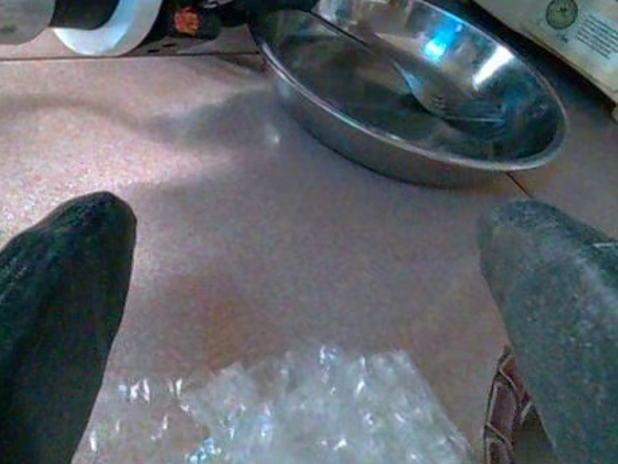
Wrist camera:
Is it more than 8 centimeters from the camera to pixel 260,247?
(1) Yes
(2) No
(1) Yes
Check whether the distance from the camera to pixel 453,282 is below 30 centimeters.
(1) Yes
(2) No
(1) Yes
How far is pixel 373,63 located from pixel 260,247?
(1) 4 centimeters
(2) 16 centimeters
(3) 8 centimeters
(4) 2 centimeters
(2) 16 centimeters
